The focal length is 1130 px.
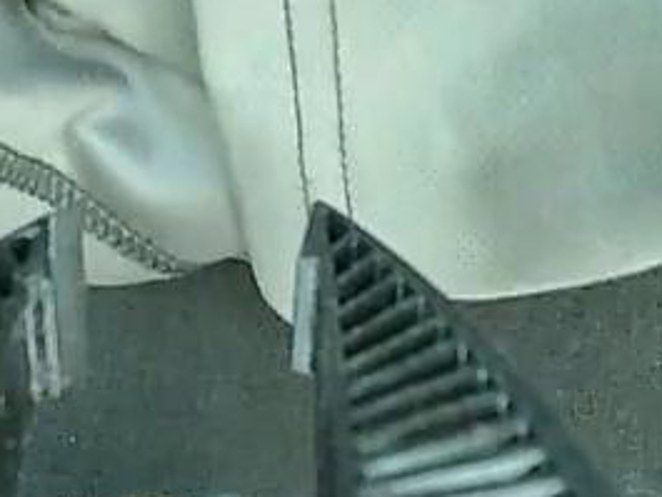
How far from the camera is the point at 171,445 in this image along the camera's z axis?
0.252m

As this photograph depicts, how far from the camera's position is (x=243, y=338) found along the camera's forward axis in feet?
0.764

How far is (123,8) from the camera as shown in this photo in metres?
0.158

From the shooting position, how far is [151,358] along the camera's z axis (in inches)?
9.19

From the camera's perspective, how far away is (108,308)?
0.728 feet

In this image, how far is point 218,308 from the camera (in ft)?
0.742

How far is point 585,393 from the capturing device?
250mm

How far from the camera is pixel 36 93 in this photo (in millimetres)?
168
